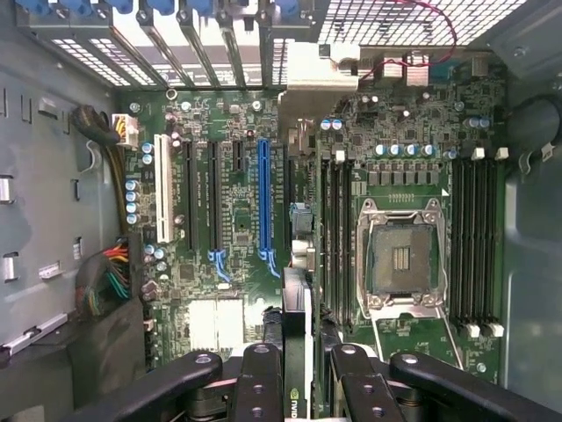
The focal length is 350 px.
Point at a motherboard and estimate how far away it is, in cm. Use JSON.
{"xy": [395, 180], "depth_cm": 28.6}
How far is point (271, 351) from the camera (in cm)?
10.6
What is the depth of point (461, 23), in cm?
21.5
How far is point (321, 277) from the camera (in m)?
0.29
